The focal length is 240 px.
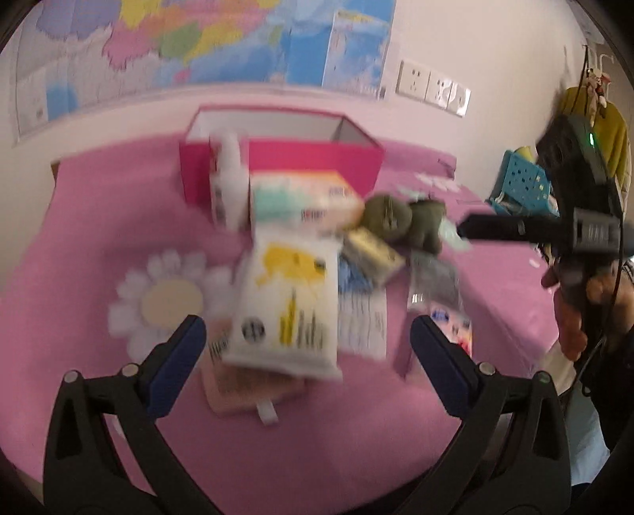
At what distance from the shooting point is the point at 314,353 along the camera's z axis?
159 millimetres

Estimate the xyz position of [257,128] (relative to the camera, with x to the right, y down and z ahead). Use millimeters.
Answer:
(-94, -225, 411)

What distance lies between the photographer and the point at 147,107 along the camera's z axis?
13.11 inches

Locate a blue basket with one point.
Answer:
(523, 182)

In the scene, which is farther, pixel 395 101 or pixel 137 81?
pixel 395 101

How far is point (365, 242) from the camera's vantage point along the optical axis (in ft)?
0.805

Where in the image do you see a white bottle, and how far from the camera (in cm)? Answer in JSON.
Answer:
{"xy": [228, 178], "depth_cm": 23.6}

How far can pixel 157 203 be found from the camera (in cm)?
30.4

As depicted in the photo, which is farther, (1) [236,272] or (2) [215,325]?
(1) [236,272]

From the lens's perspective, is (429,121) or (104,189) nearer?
(104,189)

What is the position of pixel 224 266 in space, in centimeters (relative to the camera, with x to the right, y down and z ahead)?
(-8.4, 1.7, 23.9)

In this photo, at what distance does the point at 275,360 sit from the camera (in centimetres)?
14.9

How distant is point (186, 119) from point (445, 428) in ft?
1.914

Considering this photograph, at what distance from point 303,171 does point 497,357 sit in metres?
0.329

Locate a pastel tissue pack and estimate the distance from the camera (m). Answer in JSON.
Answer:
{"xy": [305, 198], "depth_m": 0.254}

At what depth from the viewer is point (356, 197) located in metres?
0.276

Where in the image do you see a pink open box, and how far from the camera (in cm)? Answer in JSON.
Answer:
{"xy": [285, 159], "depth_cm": 29.2}

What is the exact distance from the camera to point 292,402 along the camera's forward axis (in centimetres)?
15.0

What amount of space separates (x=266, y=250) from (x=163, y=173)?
318mm

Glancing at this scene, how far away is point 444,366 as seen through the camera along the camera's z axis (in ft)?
0.227

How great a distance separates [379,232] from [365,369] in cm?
15.5

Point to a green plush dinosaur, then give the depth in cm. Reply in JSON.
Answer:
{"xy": [404, 222], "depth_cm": 27.1}
